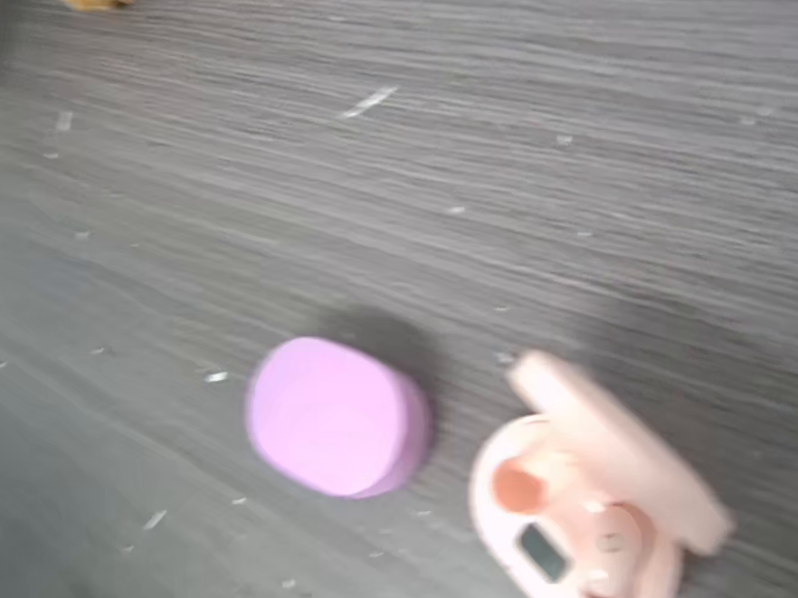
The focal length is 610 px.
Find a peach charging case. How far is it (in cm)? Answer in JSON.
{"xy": [536, 456], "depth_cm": 16.6}
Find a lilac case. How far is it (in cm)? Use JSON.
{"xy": [337, 411], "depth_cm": 18.5}
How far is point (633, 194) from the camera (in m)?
0.189
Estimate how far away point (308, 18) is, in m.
0.260
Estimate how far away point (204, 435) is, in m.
0.237
